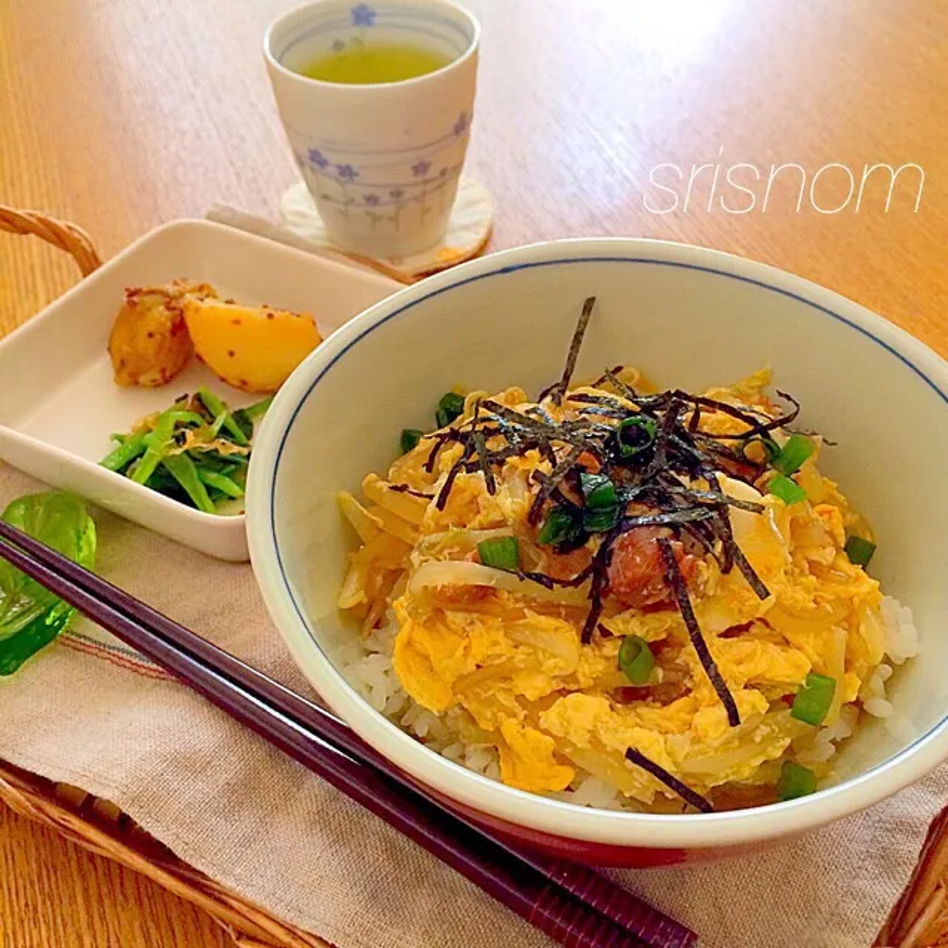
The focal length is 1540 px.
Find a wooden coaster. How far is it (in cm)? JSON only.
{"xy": [423, 261], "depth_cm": 61.2}
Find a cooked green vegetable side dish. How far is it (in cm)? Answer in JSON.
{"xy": [190, 450], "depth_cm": 51.8}
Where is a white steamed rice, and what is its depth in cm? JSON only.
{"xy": [591, 788], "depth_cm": 39.1}
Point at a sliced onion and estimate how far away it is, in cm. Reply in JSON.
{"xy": [491, 580], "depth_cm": 40.5}
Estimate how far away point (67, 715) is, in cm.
44.2
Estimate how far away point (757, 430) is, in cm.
43.5
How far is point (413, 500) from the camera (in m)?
0.434
